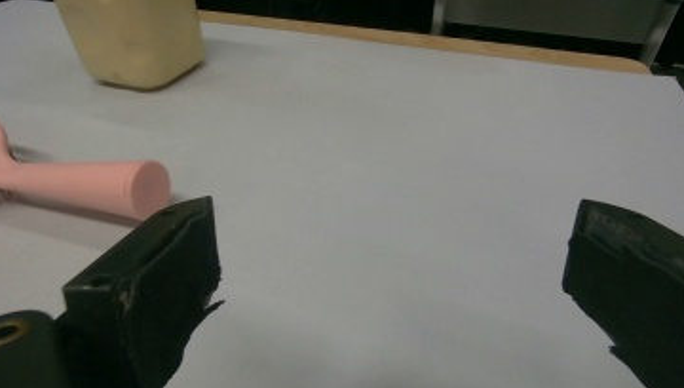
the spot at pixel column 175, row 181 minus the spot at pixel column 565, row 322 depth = 0.079 metres
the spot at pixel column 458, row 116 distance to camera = 0.306 metres
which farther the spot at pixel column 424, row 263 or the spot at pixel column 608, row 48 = The spot at pixel column 608, row 48
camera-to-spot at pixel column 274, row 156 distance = 0.271 metres
